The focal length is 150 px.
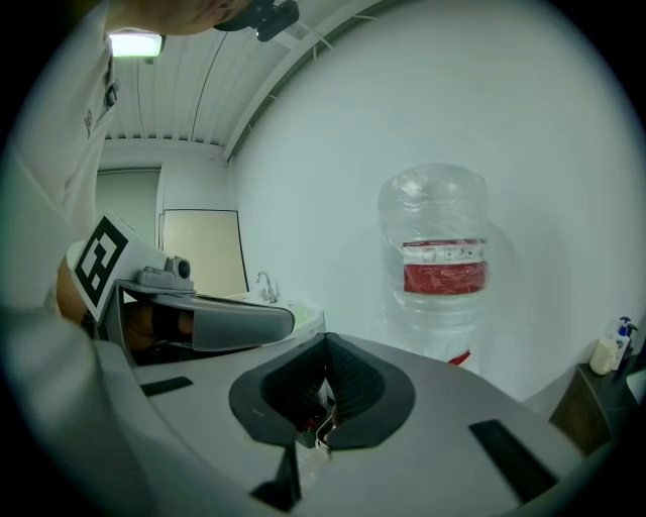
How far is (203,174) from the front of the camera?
166.8 cm

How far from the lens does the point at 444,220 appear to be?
0.727 feet

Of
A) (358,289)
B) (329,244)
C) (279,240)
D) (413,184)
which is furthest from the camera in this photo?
(279,240)

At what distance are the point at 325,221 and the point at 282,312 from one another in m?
0.69

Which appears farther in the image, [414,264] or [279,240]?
[279,240]

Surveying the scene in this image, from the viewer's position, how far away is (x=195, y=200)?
62.87 inches

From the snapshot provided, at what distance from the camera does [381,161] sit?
20.53 inches

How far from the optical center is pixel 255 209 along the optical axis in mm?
1334

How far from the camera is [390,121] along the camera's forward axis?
1.516 ft

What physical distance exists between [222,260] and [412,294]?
6.151ft

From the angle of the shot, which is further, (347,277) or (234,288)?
(234,288)

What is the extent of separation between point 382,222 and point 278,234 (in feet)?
2.91

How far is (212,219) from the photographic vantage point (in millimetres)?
1544

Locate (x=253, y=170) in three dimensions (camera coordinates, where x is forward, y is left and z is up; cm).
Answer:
(134.7, 71.7, 88.9)

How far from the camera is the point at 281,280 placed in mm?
1115

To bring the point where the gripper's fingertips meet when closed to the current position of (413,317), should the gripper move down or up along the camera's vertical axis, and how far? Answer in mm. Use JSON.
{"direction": "down", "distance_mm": 68}

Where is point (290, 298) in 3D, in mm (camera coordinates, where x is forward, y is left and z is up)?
(1053, 244, -292)

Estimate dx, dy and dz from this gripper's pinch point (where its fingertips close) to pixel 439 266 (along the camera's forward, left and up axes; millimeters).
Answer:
(123, -208, 38)

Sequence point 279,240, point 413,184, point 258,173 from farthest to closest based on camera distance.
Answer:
1. point 258,173
2. point 279,240
3. point 413,184

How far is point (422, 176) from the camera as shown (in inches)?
9.52

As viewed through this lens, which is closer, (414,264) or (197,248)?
(414,264)

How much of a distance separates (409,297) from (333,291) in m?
0.52

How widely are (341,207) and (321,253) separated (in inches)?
10.28

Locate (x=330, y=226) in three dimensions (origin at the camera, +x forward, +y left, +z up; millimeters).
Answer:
(742, -30, 152)

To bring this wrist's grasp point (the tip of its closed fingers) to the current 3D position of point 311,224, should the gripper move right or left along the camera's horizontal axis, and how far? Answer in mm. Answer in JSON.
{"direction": "left", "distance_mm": 66}

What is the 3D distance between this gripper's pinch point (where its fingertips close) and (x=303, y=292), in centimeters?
86.0

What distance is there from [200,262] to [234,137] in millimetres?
1602
